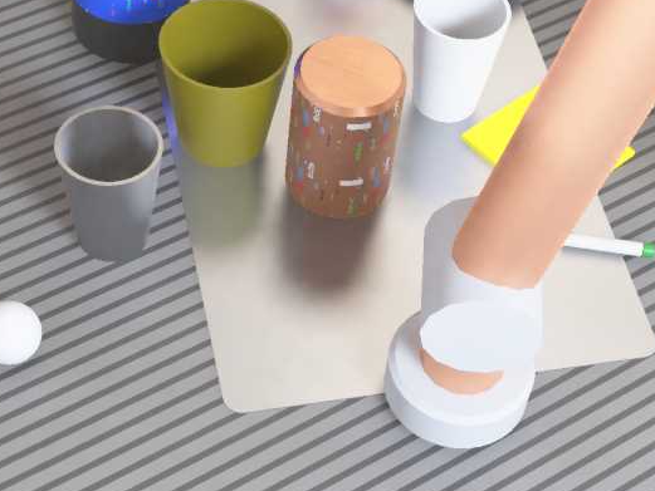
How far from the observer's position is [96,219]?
101.7cm

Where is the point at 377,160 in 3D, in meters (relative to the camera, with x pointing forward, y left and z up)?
(1.057, -0.034, 0.057)

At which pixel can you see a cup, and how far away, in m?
(451,60), 1.103 m

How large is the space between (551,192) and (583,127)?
5.1 cm

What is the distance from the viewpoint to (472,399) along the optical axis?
3.183 feet

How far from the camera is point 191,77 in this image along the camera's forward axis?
1.125 meters

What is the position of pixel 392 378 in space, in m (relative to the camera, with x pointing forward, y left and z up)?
(0.980, -0.041, -0.083)

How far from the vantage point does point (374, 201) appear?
1093mm

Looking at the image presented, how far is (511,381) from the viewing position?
981 millimetres

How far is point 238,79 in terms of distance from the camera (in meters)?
1.137

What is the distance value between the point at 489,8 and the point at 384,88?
0.490ft

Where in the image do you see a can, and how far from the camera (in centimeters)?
(343,126), 102.0 centimeters

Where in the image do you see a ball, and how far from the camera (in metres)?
(9, 332), 0.975 metres

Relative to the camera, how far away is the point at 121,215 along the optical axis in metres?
1.014

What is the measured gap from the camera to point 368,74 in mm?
1032
